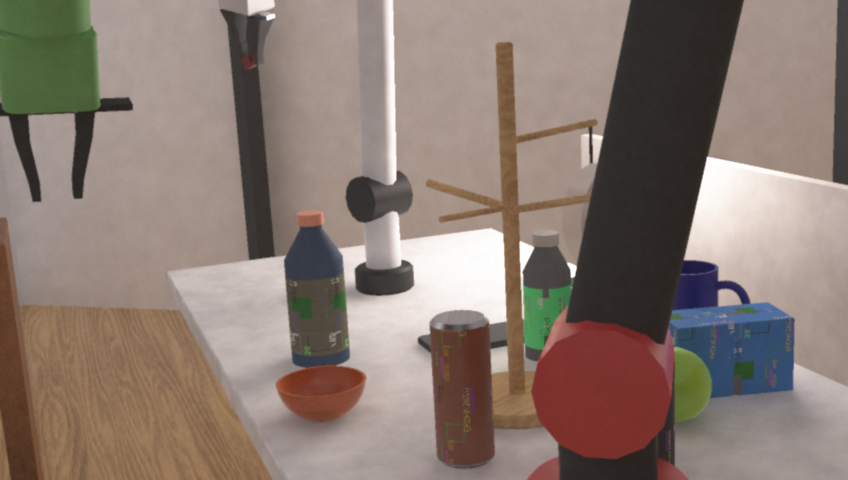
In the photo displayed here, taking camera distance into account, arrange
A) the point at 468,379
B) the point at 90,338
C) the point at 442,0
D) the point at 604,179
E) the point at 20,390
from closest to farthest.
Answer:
the point at 604,179 < the point at 468,379 < the point at 20,390 < the point at 442,0 < the point at 90,338

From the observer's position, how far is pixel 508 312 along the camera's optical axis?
1079 mm

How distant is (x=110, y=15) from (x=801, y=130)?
2656mm

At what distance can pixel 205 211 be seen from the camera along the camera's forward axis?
14.391ft

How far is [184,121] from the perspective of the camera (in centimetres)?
432.2

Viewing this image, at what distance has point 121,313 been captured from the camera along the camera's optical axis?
4.525 m

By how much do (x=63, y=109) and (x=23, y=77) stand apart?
3.9cm

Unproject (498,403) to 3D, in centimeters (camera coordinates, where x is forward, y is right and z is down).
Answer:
(107.5, 7.4, 16.2)

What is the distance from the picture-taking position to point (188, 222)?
4420 millimetres

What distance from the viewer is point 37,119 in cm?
451.7

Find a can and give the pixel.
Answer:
(462, 388)

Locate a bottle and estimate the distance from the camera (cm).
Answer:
(316, 296), 123.3 cm

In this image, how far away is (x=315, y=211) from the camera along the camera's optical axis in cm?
125.3

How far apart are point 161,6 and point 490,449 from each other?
3.616 metres

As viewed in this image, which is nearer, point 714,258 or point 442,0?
point 714,258

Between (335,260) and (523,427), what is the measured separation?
31.9cm

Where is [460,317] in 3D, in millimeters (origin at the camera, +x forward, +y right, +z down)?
(955, 32, 68)

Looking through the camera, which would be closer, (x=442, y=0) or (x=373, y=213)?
(x=373, y=213)

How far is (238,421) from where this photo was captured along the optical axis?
3273mm
